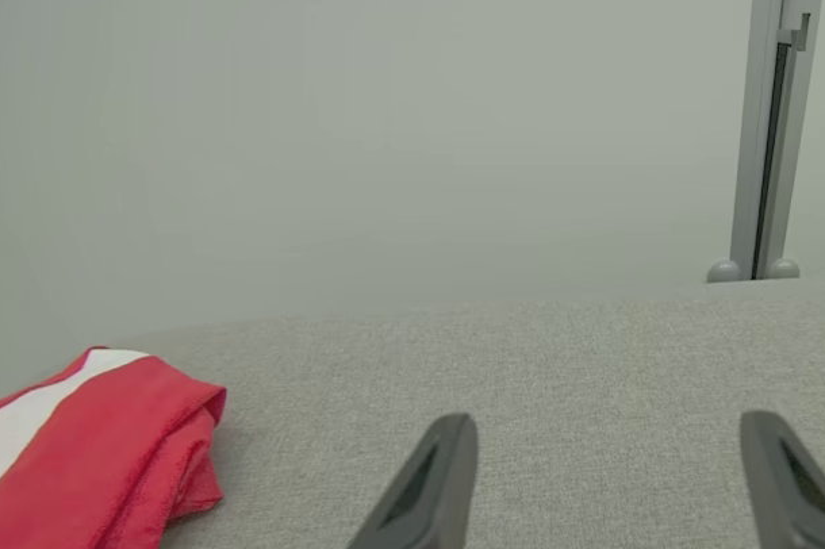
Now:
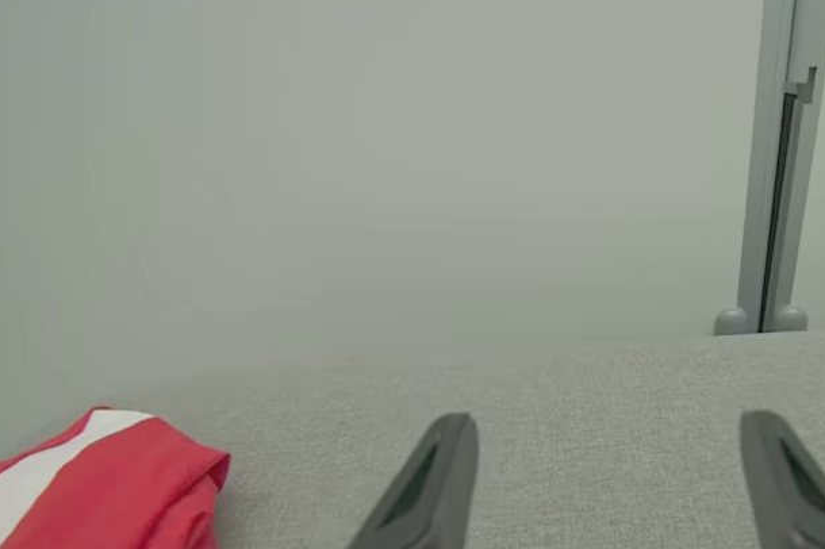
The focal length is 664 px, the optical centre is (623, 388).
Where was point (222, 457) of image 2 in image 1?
[218, 392]
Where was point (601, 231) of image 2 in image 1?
[592, 183]
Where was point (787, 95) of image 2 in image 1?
[780, 44]
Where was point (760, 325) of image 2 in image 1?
[753, 270]
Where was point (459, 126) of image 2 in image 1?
[448, 75]
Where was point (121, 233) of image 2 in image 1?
[110, 187]
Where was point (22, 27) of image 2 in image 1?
out of view
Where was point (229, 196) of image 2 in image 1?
[218, 148]
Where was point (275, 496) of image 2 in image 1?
[270, 432]
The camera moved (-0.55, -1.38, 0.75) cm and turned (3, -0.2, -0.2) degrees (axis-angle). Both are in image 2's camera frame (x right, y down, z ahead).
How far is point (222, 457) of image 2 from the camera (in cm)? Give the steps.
Match in image 1: (218, 392)
Lens distortion: small
Corrected for the turn = (218, 392) rotated by (-3, 0.2, 0.2) degrees = (220, 425)
Disparity in y = 425 − 457 = -32 px
Pixels from centre = 425 − 388 = 37 px
Depth = (focal length × move down − pixels from centre × move ahead) ÷ disparity = (664 × (-1.38) − 37 × 0.75) ÷ (-32) = (-916.32 − 27.75) ÷ (-32) = -944.07 ÷ (-32) = 29.5 cm
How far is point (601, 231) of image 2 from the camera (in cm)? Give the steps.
Match in image 1: (592, 183)
Lens distortion: small
Corrected for the turn = (592, 183) rotated by (-3, 0.2, 0.2) degrees = (595, 220)
Disparity in y = 220 − 231 = -11 px
Pixels from centre = 220 − 388 = -168 px
Depth = (focal length × move down − pixels from centre × move ahead) ÷ disparity = (664 × (-1.38) − (-168) × 0.75) ÷ (-11) = (-916.32 − (-126)) ÷ (-11) = -790.32 ÷ (-11) = 71.8 cm
